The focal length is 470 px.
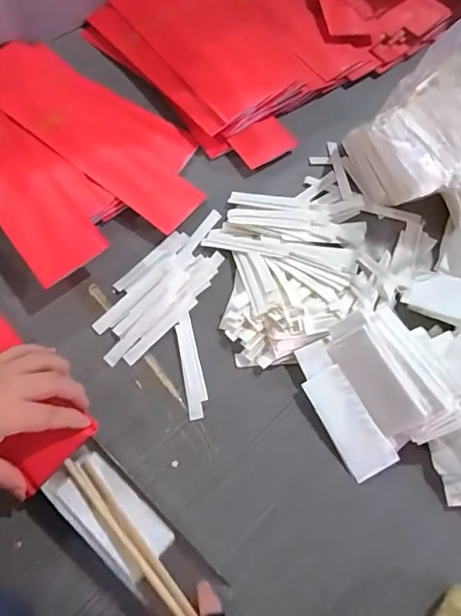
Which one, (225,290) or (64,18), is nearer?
(225,290)

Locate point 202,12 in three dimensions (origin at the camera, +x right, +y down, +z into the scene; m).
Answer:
(-0.038, -0.402, 0.583)

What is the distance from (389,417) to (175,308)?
22.7 cm

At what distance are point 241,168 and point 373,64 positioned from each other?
0.27 meters

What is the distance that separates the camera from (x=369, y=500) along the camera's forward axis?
45.4cm

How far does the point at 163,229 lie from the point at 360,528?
339mm

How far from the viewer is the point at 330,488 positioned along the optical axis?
45.7 cm

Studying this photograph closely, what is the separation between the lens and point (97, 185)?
0.50 m

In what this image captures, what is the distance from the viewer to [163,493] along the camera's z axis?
1.446 feet

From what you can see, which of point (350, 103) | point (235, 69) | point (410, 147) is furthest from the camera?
point (350, 103)

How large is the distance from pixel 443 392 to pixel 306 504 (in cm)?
15.8

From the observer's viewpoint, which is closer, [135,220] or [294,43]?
[135,220]

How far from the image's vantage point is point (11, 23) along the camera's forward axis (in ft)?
1.78

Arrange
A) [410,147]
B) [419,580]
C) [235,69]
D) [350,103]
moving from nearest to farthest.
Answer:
1. [419,580]
2. [410,147]
3. [235,69]
4. [350,103]

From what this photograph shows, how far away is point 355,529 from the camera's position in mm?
445

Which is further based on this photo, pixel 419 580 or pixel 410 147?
pixel 410 147

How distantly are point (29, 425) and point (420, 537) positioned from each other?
34.6cm

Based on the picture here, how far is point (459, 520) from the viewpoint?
18.09 inches

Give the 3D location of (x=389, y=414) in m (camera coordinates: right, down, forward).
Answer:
(0.143, 0.092, 0.448)

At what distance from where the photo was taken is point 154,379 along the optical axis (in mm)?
469

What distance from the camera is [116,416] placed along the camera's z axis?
0.46 metres

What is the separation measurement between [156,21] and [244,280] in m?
0.39

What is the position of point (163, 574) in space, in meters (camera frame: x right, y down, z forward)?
(-0.054, 0.205, 0.408)
